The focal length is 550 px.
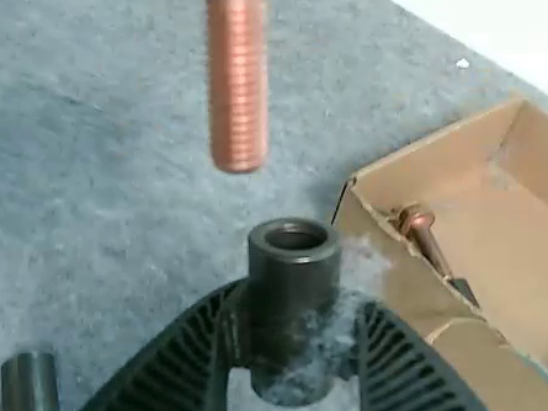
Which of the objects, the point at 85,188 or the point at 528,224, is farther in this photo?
the point at 528,224

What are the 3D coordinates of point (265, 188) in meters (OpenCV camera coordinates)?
(-0.005, -0.009, 0.312)

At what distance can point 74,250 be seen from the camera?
26.5 centimetres

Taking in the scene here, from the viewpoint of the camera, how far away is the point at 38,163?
11.63 inches

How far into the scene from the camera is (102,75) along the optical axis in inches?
13.79

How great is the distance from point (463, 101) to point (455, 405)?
36.2 centimetres

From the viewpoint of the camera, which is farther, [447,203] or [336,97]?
[336,97]

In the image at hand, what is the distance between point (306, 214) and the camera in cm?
30.5

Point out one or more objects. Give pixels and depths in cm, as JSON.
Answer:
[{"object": "held bolt", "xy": [234, 44], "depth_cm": 9.3}]

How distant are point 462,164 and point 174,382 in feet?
0.93

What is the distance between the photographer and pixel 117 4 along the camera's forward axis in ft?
1.33

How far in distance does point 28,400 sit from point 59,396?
0.056ft

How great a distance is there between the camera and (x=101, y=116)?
1.071ft

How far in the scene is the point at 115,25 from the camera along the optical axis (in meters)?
0.39

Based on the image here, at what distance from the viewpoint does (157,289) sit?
0.26 m

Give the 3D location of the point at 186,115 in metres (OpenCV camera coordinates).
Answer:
(-0.052, -0.055, 0.341)

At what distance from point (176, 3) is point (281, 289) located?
36.9 cm

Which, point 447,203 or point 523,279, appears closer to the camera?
point 523,279
